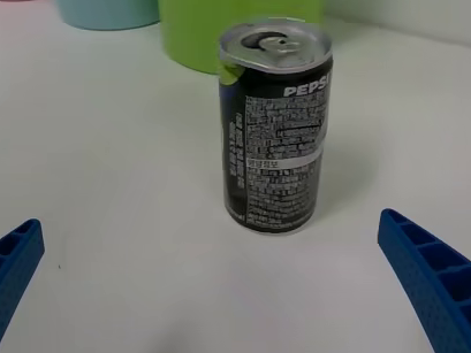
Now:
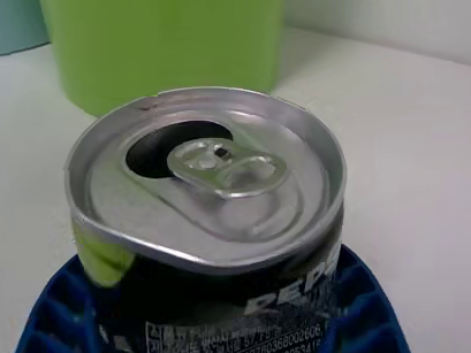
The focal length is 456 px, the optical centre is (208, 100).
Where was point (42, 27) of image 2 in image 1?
[151, 12]
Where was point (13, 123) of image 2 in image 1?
[134, 70]
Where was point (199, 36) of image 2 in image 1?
[260, 13]
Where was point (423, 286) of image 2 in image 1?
[389, 165]
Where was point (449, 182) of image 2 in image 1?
[427, 116]
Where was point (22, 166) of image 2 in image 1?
[142, 93]
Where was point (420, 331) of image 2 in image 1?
[381, 184]
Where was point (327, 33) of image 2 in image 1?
[362, 23]
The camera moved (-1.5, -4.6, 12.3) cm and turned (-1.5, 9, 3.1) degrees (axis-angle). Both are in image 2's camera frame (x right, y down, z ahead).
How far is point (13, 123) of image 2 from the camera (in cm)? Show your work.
Same point in image 1: (134, 70)
Lens distortion: small
Corrected for the turn = (134, 70) rotated by (1.5, -9, -3.1) degrees = (56, 63)
Disparity in y = 63 - 123 = -60 px
Pixels from centre = 63 - 100 = -37 px
Depth = (focal length · move down - pixels from centre · move ahead) / disparity = (456 · (-4.6) - (-37) · 12.3) / (-60) = (-2097.6 - (-455.1)) / (-60) = -1642.5 / (-60) = 27.4 cm
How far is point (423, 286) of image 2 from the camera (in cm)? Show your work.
Same point in image 1: (389, 165)
Lens distortion: small
Corrected for the turn = (389, 165) rotated by (1.5, -9, -3.1) degrees = (313, 143)
Disparity in y = 143 - 286 = -143 px
Pixels from centre = 143 - 100 = 43 px
Depth = (focal length · move down - pixels from centre · move ahead) / disparity = (456 · (-4.6) - 43 · 12.3) / (-143) = (-2097.6 - 528.9) / (-143) = -2626.5 / (-143) = 18.4 cm
